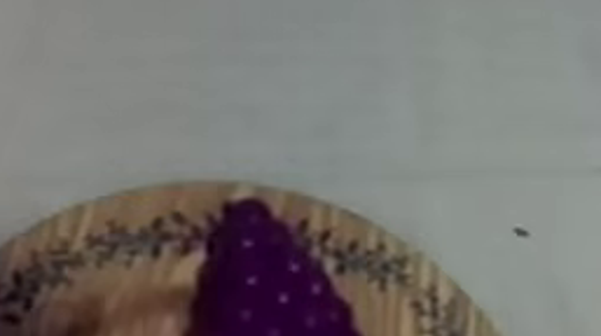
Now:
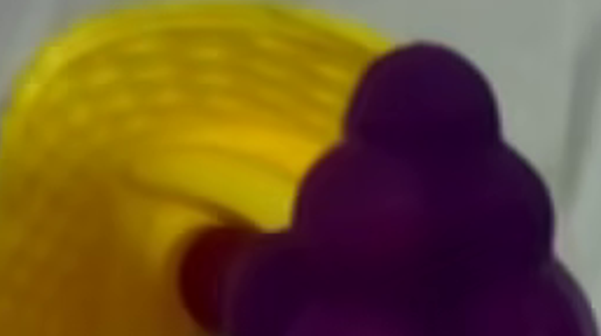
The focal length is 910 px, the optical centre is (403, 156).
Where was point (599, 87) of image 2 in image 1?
out of view
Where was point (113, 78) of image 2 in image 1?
out of view
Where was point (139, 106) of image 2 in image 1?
out of view
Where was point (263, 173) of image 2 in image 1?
out of view
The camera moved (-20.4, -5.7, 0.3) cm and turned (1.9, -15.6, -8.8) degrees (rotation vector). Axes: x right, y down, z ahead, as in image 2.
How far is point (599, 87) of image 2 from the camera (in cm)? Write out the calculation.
In image 1: out of view, so can't triangulate
Depth by eye ~ 49.4 cm
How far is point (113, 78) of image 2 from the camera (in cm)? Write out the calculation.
In image 1: out of view, so can't triangulate
Depth by eye ~ 37.9 cm
